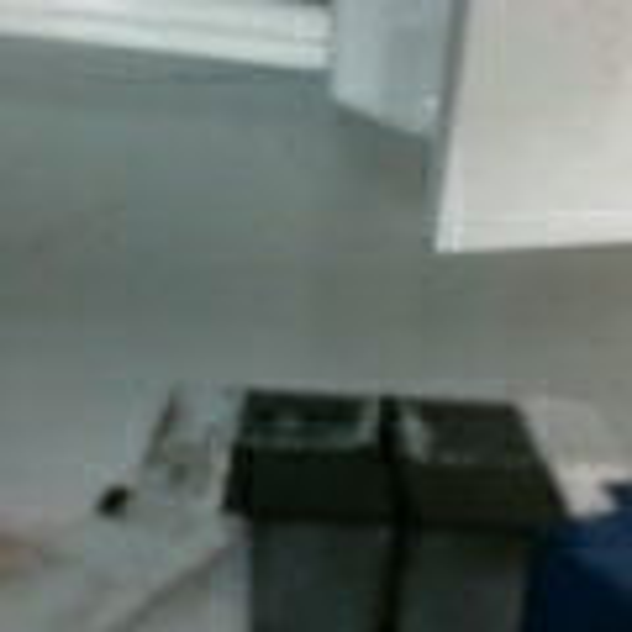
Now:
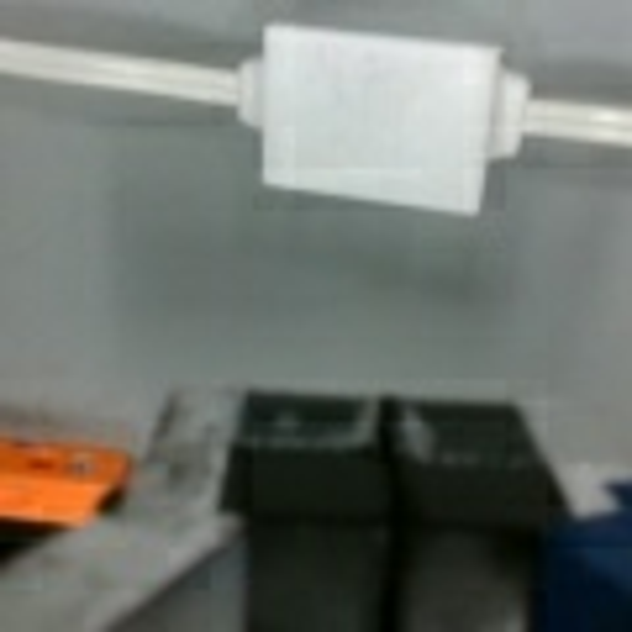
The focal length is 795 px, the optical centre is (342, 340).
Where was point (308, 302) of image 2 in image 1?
[416, 368]
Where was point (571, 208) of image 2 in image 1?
out of view
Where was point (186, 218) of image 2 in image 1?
[226, 249]
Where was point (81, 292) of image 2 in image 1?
[56, 366]
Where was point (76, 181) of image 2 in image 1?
[38, 196]
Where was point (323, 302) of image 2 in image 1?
[441, 367]
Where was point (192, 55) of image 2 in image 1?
out of view
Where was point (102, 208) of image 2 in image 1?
[85, 237]
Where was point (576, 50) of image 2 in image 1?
out of view
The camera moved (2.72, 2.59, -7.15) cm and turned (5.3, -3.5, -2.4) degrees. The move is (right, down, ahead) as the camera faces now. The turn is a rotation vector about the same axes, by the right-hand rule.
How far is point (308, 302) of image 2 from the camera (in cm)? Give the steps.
In image 1: (416, 368)
Lens distortion: small
Corrected for the turn = (416, 368) rotated by (-5.3, 3.5, 2.4) degrees = (463, 447)
Disparity in x = 463 - 308 = 155 px
Pixels from centre = 463 - 342 = 121 px
Depth = (focal length * move right - pixels from centre * move ahead) / disparity = (795 * 2.72 - 121 * (-7.15)) / 155 = (2162.4 - (-865.15)) / 155 = 3027.55 / 155 = 19.5 cm
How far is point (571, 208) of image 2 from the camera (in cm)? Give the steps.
In image 1: out of view, so can't triangulate
Depth ≈ 18.1 cm
